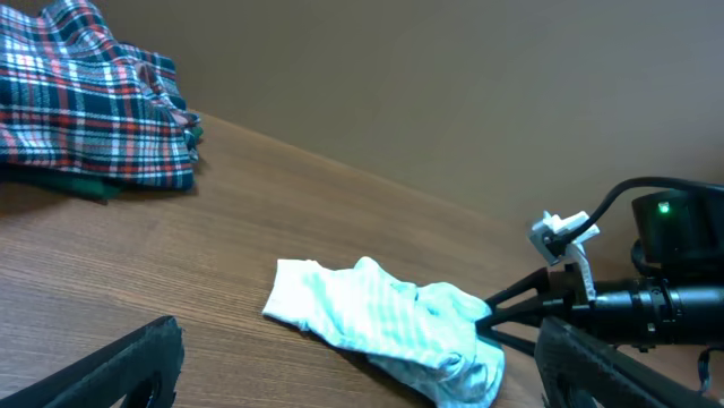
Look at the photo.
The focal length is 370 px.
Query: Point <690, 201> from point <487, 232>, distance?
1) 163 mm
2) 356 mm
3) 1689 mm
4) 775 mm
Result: 2)
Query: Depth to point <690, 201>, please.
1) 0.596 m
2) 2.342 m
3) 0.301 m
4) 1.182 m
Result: 3)
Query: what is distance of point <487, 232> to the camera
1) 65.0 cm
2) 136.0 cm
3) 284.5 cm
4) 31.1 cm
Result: 1)
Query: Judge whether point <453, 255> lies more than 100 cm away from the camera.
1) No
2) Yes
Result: 1)
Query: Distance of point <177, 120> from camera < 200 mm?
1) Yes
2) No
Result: 2)
